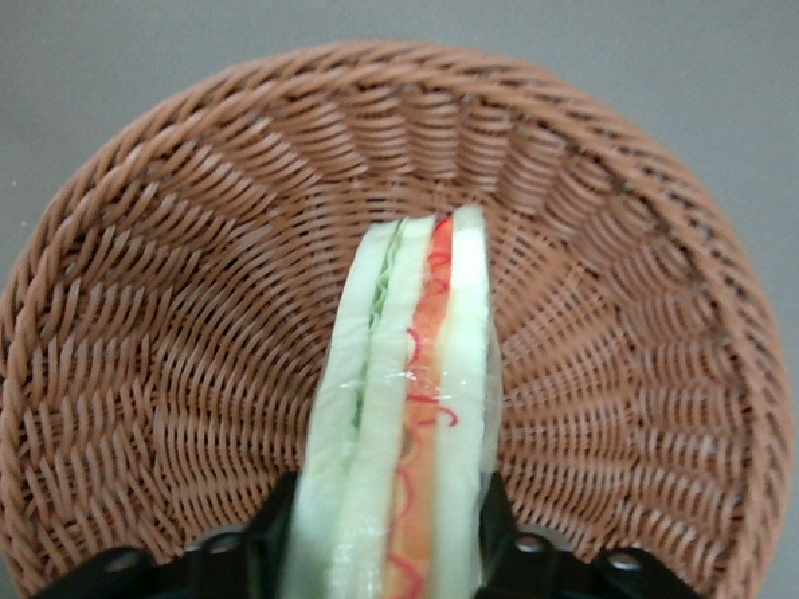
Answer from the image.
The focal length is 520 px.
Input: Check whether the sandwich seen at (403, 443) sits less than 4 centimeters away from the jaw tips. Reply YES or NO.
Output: YES
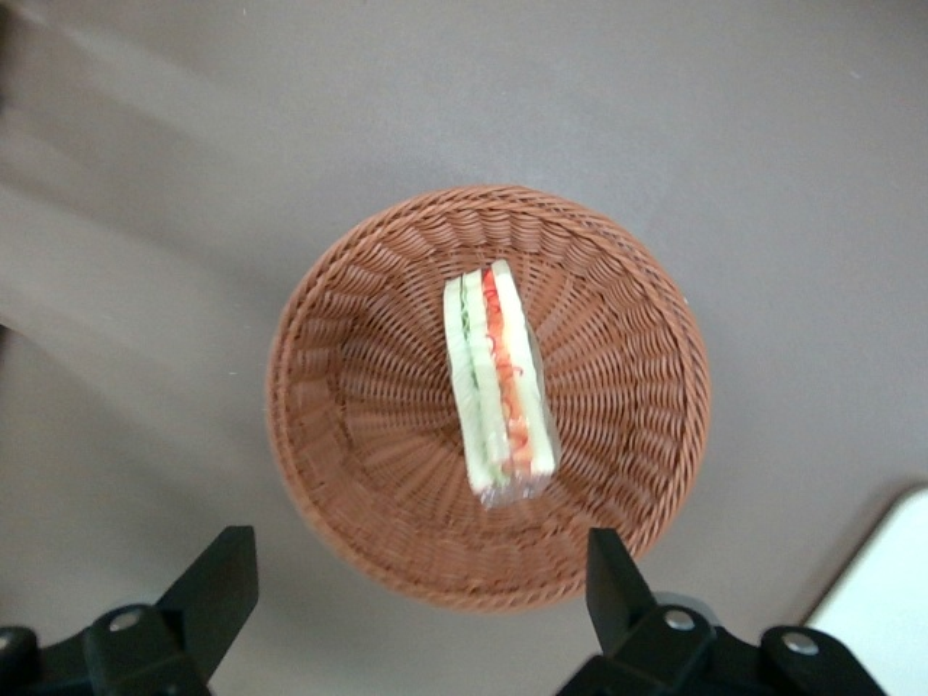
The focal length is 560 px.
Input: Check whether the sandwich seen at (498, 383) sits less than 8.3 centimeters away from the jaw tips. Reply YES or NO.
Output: NO
